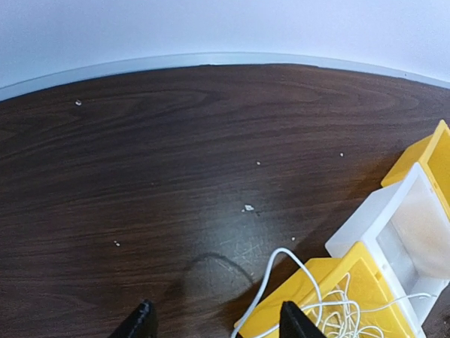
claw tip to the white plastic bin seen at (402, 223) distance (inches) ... 10.8
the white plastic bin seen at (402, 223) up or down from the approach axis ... down
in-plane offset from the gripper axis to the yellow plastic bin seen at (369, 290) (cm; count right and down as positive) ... (+12.6, +6.5)
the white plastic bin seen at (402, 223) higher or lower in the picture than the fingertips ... higher
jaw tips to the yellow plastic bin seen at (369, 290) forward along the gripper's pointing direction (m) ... 0.059
